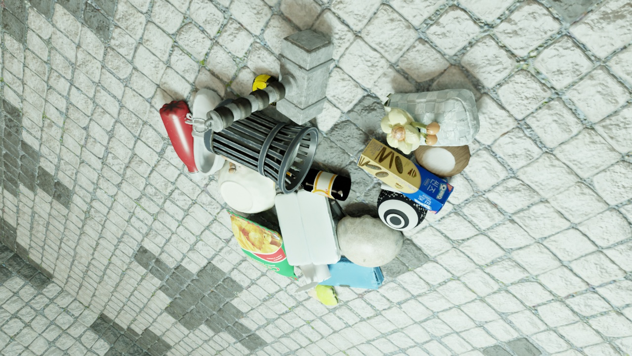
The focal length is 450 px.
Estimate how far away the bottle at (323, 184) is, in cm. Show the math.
Edges: (304, 178), (349, 191)
Real span across the view ≈ 11.9 cm
Span in the image = √((349 - 304)² + (191 - 178)²) = 47 px
Distance = focal length · real span / span in the image = 450 · 11.9 / 47 = 113.9 cm
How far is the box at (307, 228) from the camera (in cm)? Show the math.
Edges: (300, 190), (316, 264)
Real span across the view ≈ 20.5 cm
Span in the image = √((316 - 300)² + (264 - 190)²) = 76 px
Distance = focal length · real span / span in the image = 450 · 20.5 / 76 = 121.4 cm
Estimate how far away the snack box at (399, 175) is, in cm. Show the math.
Edges: (363, 150), (446, 201)
Real span across the view ≈ 21.1 cm
Span in the image = √((446 - 363)² + (201 - 150)²) = 97 px
Distance = focal length · real span / span in the image = 450 · 21.1 / 97 = 97.9 cm
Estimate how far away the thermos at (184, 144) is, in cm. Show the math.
Edges: (171, 101), (198, 178)
Real span across the view ≈ 22.5 cm
Span in the image = √((198 - 171)² + (178 - 101)²) = 82 px
Distance = focal length · real span / span in the image = 450 · 22.5 / 82 = 123.5 cm
